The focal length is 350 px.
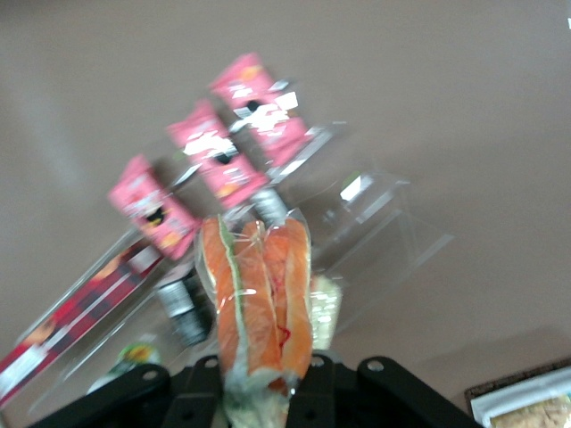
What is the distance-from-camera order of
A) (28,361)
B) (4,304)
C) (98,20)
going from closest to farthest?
1. (28,361)
2. (98,20)
3. (4,304)

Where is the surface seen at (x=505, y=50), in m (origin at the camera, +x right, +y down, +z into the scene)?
(0.289, -0.220, 0.455)

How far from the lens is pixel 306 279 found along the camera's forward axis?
14.2cm

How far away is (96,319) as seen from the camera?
38.6 cm

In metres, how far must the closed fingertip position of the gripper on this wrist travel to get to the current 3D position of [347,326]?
0.387

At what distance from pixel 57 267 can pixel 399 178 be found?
0.502 meters

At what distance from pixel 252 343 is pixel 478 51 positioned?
1.656ft

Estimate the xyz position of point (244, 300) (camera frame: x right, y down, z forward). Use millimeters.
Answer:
(-17, 32, 127)

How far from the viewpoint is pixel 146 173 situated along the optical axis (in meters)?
0.411

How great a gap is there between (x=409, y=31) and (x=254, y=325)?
46.5 centimetres

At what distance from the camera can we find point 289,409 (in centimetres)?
8.0

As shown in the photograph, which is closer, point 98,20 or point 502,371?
point 98,20

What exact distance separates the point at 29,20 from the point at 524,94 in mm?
660

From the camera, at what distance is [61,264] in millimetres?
488

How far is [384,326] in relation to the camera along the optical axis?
512mm

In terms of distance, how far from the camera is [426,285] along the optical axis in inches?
19.81

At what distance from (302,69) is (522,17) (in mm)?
299

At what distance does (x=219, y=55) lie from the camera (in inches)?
17.69

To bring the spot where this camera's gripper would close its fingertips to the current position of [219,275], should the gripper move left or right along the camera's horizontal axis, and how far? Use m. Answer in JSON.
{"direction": "left", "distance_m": 0.018}

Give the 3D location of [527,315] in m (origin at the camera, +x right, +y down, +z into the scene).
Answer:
(0.359, 0.152, 0.513)

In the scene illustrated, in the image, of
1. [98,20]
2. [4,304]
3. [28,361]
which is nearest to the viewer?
[28,361]

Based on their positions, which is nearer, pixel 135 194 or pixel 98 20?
pixel 135 194

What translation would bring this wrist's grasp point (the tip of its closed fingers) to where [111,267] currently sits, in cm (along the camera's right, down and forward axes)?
(-18.5, 0.5, 22.0)

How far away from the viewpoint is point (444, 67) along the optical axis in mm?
457

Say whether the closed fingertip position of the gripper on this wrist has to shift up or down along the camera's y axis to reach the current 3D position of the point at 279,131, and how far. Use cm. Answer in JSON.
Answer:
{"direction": "up", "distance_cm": 15.0}

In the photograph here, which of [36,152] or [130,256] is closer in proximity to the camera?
[130,256]

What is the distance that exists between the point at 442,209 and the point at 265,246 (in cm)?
40.6
